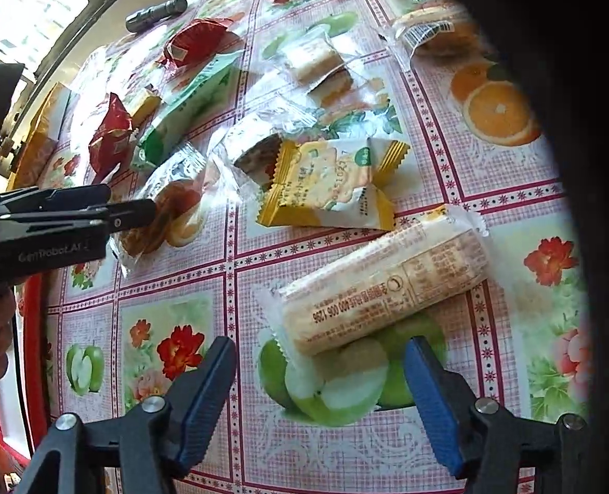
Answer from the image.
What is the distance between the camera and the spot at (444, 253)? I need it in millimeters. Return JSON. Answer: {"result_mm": 110}
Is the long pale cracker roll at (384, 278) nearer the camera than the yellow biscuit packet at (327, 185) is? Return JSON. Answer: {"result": true}
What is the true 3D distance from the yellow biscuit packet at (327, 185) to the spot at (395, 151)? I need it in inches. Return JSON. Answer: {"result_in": 1.4}
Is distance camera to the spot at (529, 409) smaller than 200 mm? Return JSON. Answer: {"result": true}
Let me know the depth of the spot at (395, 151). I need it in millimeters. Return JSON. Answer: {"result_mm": 139}
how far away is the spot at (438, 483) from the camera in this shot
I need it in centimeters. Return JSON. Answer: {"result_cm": 9.3}
